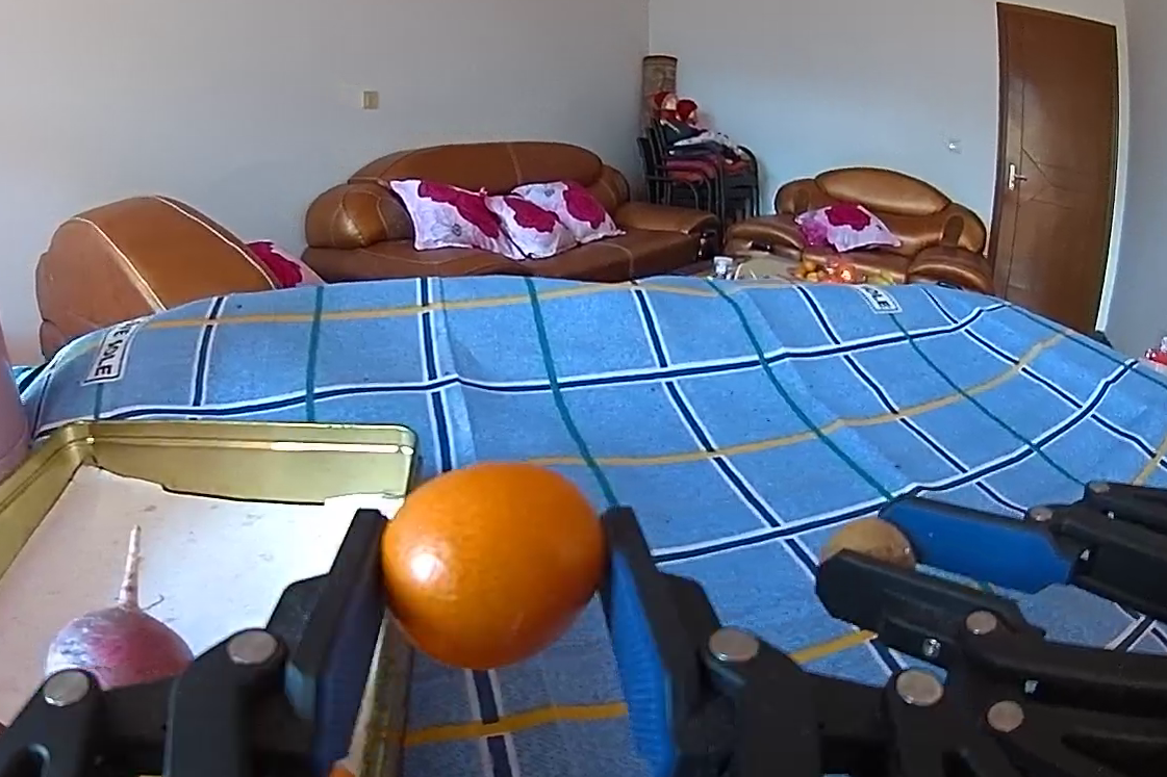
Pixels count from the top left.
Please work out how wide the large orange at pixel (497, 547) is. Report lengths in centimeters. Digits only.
3.7
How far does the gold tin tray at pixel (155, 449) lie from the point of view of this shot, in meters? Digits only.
0.292
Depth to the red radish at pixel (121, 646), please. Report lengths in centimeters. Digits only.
14.9
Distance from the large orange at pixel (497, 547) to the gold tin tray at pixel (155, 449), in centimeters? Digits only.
26.2
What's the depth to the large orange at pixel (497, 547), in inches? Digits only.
3.8
